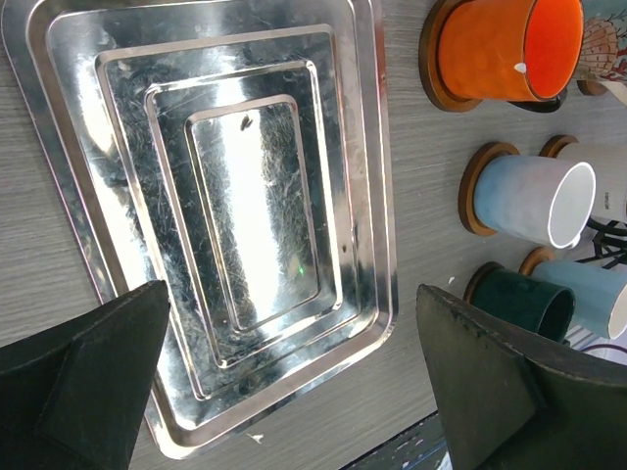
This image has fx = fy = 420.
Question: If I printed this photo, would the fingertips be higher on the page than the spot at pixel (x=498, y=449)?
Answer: Yes.

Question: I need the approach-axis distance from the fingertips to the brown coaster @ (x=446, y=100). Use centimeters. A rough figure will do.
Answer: Roughly 27 cm ahead of the tips.

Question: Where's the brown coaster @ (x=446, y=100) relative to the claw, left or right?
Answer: Hmm, right.

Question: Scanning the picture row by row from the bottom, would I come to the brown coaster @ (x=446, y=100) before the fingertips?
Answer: No.

